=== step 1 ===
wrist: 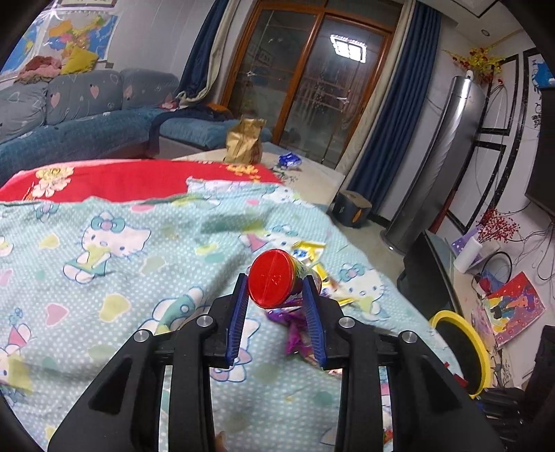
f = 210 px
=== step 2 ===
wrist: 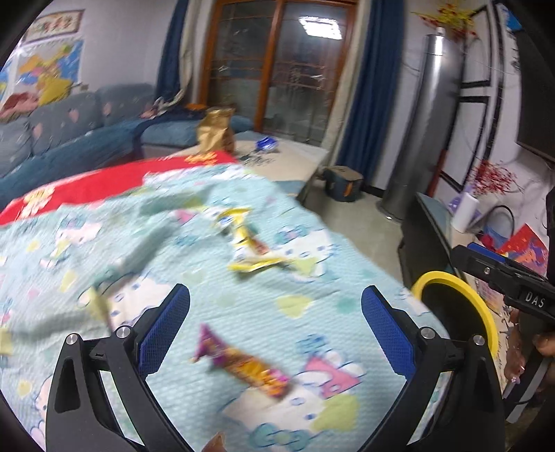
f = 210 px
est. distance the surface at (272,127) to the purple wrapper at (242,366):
2.6 m
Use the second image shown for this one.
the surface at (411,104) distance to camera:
1.5 m
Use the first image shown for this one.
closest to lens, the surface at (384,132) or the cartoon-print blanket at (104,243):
the cartoon-print blanket at (104,243)
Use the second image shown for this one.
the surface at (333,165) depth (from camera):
2.0 m
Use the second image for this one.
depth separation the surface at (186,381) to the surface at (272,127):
2.2 m
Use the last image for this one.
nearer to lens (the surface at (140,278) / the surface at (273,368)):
the surface at (273,368)
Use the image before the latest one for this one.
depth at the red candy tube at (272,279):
0.1 m
